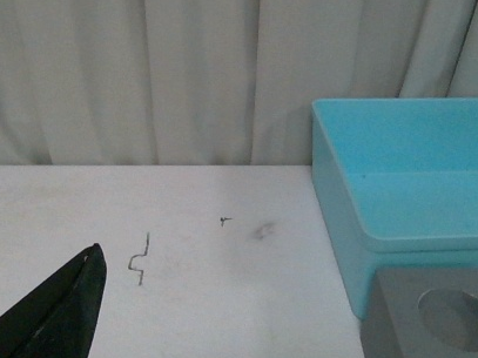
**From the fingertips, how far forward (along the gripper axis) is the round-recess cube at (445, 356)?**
Approx. 10.4 cm.

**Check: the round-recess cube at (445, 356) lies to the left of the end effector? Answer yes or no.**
No.

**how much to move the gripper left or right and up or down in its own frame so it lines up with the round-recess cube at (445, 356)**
Right: 11.3 cm, down: 17.7 cm.

